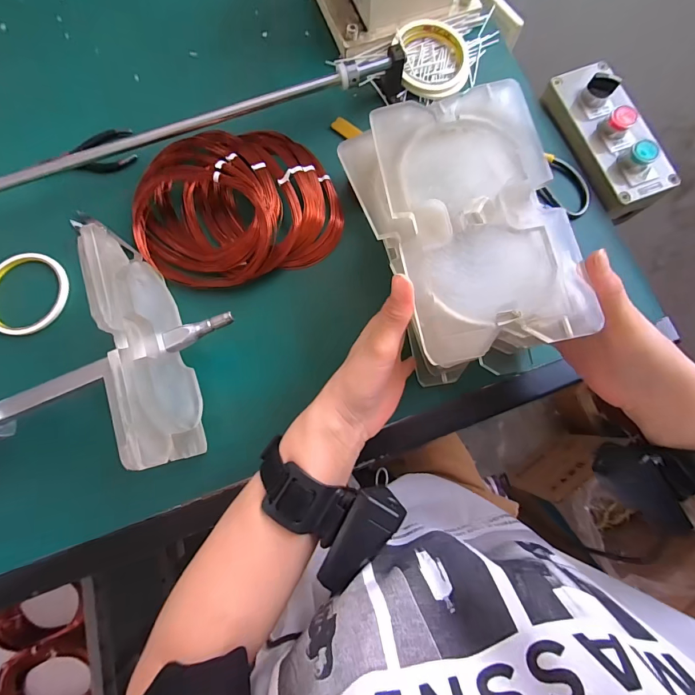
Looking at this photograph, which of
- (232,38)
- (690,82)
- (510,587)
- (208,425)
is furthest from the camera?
(690,82)

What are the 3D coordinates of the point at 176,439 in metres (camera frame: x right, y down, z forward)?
(-0.148, 0.079, 0.316)

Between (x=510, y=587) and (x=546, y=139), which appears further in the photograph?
(x=546, y=139)

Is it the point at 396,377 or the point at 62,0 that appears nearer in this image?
the point at 396,377

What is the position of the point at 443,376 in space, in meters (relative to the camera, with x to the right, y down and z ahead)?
(0.094, 0.028, 0.360)

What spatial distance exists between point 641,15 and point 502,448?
1151mm

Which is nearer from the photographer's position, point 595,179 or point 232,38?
point 595,179

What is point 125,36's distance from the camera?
0.451m

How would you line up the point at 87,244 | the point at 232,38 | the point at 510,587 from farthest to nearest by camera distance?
1. the point at 232,38
2. the point at 87,244
3. the point at 510,587

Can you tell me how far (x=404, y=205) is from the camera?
0.251 m

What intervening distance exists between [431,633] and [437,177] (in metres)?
0.280

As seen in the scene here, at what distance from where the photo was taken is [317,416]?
0.827 ft

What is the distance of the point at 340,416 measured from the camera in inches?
9.78

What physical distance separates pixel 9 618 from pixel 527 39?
72.99 inches

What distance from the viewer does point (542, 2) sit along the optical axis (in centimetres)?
101.6

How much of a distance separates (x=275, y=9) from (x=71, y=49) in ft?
0.863

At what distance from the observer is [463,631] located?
0.204 m

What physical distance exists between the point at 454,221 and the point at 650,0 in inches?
42.64

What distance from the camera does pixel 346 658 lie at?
0.187 metres

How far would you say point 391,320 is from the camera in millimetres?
233

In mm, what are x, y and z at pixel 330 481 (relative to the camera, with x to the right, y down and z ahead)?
(-12, 92, 254)

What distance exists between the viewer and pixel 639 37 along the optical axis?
0.850m

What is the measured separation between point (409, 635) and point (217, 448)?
23.3 centimetres
